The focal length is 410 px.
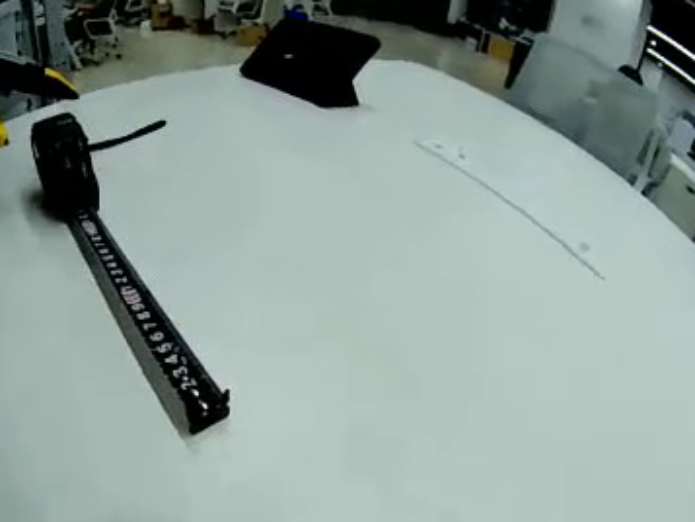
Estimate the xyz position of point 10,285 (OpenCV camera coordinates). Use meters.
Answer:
(-0.244, 0.008, 0.230)

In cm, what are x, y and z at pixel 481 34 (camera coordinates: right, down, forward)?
(191.4, -303.1, 470.8)

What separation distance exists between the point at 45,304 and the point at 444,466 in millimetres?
276

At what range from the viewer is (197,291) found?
260mm

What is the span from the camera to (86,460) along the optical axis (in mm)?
158

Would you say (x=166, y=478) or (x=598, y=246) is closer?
(x=166, y=478)

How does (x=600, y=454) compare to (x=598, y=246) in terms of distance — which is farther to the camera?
(x=598, y=246)

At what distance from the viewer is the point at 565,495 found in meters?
0.202

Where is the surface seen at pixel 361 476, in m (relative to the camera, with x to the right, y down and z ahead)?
(0.011, 0.108, 0.190)

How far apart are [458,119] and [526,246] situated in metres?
0.316

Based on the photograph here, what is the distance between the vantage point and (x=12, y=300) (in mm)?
220

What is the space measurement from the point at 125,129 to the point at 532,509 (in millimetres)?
545

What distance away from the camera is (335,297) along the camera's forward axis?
0.920ft

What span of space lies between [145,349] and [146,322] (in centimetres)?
2.0

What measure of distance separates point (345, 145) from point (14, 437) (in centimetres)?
42.2

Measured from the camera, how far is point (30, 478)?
0.140 metres

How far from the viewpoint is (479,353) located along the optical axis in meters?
0.270

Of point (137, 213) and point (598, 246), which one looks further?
point (598, 246)

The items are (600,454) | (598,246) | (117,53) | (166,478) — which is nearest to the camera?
(166,478)

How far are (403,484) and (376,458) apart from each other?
0.020m

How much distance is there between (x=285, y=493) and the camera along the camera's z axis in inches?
6.87

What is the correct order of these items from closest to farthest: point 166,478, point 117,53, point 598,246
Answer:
point 166,478, point 598,246, point 117,53

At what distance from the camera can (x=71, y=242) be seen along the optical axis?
0.274 metres
